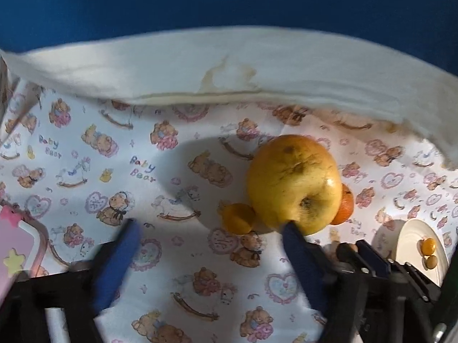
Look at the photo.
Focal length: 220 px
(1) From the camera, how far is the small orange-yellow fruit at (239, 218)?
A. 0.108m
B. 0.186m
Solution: B.
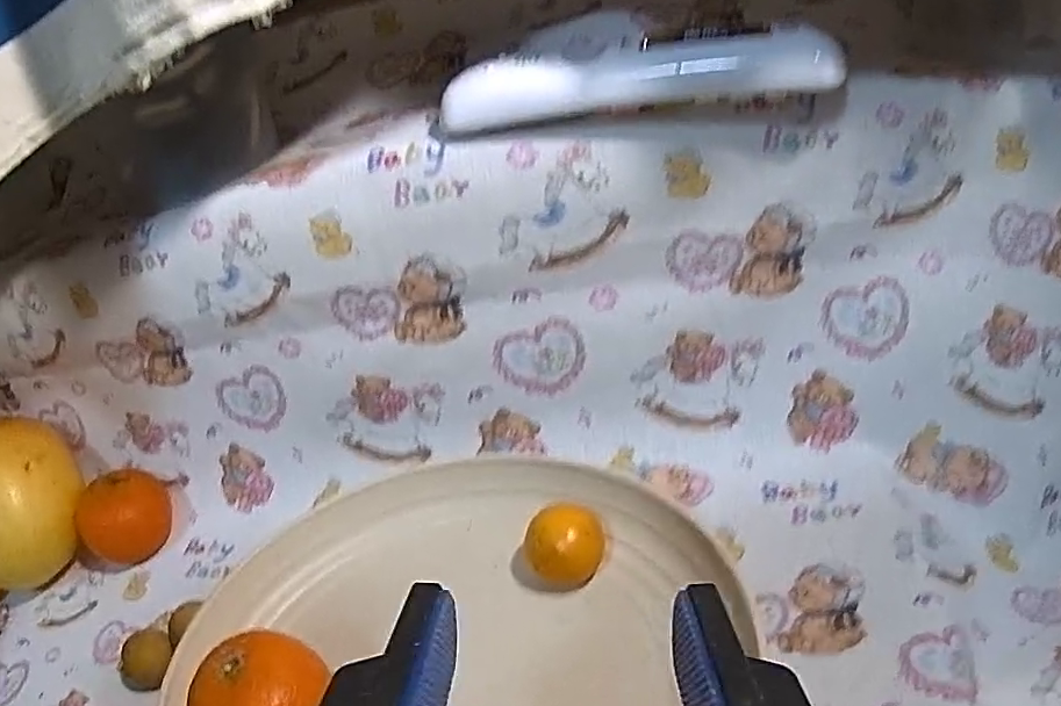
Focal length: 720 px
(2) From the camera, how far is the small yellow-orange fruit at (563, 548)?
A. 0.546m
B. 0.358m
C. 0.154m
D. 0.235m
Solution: D.
